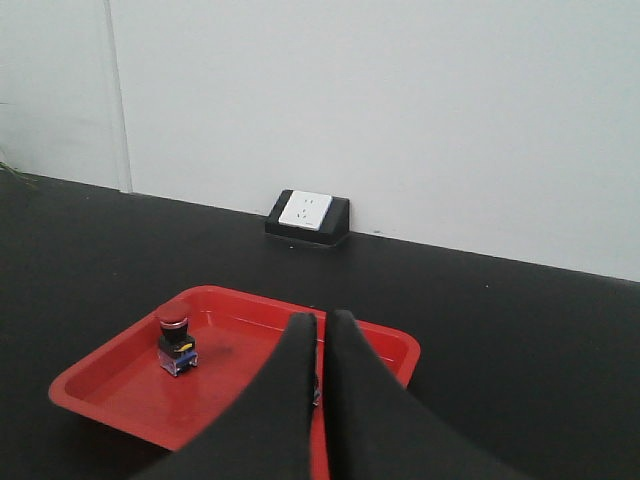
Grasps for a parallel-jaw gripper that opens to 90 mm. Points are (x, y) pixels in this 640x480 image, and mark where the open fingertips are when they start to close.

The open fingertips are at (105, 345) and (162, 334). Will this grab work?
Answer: No

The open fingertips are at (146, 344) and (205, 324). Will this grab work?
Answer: Yes

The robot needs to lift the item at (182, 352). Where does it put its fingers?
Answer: [[146, 337], [201, 329]]

